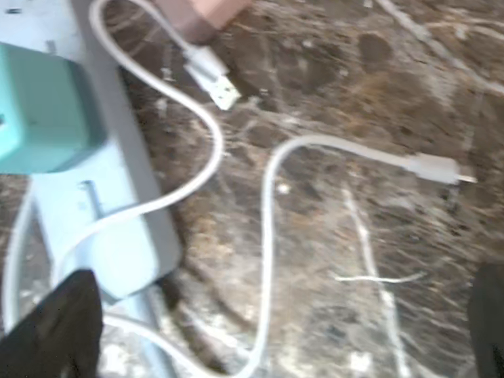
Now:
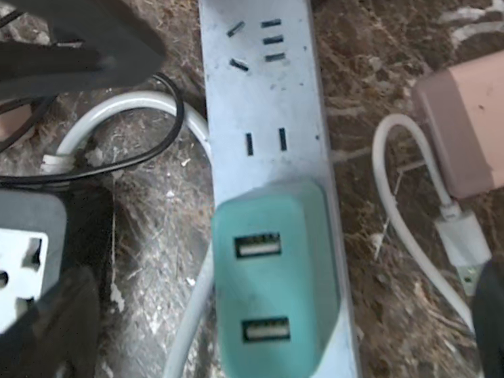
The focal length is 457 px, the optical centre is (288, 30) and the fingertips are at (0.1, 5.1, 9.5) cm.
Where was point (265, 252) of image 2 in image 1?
out of view
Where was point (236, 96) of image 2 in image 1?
[14, 33]
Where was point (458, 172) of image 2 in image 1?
[175, 16]
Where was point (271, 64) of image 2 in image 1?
[35, 0]
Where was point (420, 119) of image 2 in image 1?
out of view
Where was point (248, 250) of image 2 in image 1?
out of view
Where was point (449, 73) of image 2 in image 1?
out of view
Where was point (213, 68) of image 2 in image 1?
out of view
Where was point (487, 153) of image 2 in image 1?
out of view
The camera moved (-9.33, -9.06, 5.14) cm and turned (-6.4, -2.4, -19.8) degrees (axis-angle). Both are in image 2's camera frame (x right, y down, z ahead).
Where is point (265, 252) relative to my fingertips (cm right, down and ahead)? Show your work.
Same point in image 1: out of view, so can't triangulate
Depth by eye ≈ 11.7 cm
Right of the camera ≈ -0.6 cm
Down from the camera ≈ 5.3 cm
From the fingertips = (right, down, depth) - fingertips = (-0.6, 5.3, 11.7) - (0.1, 5.1, 9.5) = (-0.7, 0.2, 2.2) cm
Would closing now pinch that exact spot? no
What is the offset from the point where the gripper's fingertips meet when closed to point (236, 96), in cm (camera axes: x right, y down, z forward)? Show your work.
Same point in image 1: (14, 33)
Lens distortion: small
Corrected for the turn = (14, 33) rotated by (6.4, 2.4, 19.8) degrees = (58, -106)
Parallax in y = -106 - 96 = -202 px
Pixels from centre = -106 - 30 = -136 px
Depth = (focal length * move down - pixels from centre * move ahead) / parallax = (457 * (-9.06) - (-136) * 5.14) / (-202) = (-4140.42 - (-699.04)) / (-202) = -3441.38 / (-202) = 17.0 cm
Right of the camera ≈ -1.9 cm
Down from the camera ≈ 2.3 cm
From the fingertips = (right, down, depth) - fingertips = (-1.9, 2.3, 17.0) - (0.1, 5.1, 9.5) = (-2.0, -2.8, 7.5) cm
Would closing now pinch that exact spot? no
